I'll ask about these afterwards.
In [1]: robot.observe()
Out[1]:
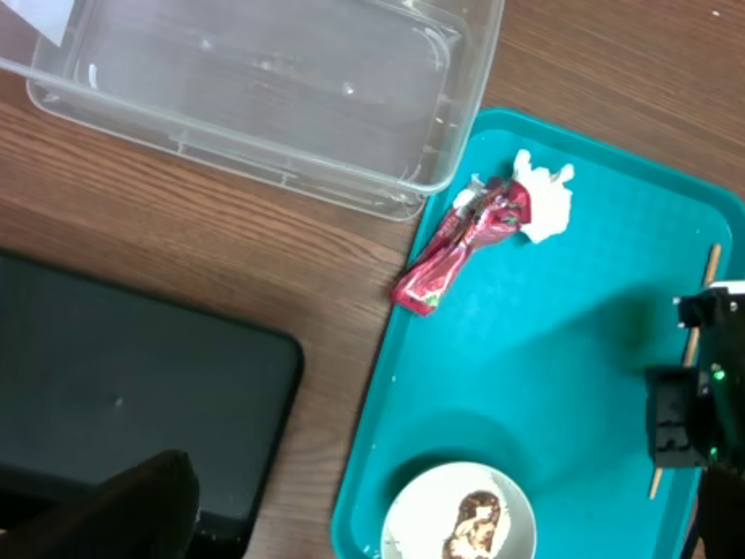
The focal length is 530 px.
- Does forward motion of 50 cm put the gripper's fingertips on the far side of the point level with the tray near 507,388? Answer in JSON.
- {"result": true}
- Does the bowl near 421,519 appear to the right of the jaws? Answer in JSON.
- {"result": false}
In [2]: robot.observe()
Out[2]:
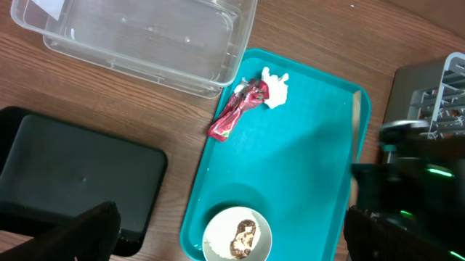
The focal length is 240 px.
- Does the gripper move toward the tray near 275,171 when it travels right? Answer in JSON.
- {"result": true}
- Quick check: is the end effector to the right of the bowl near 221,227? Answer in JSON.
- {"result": true}
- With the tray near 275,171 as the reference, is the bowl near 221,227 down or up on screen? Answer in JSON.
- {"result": "down"}
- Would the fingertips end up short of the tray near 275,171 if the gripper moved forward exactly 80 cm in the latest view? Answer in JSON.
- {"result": false}
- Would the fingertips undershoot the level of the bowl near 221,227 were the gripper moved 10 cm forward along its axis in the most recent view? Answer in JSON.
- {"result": true}
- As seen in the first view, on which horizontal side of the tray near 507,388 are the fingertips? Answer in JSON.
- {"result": "left"}
